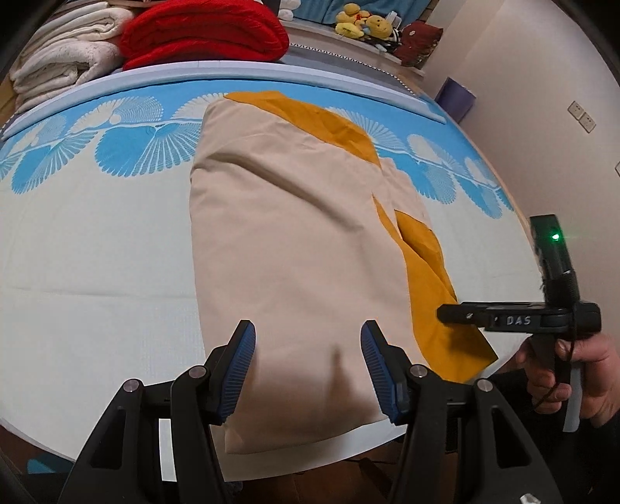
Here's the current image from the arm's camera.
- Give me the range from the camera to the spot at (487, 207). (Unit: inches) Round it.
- About 23in
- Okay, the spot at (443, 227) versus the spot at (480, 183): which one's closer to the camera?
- The spot at (443, 227)
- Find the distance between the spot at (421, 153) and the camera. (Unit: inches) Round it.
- About 23in
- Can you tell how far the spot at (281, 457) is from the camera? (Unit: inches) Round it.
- About 7in
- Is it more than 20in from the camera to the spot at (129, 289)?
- No
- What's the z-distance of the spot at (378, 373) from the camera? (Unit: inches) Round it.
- About 3in
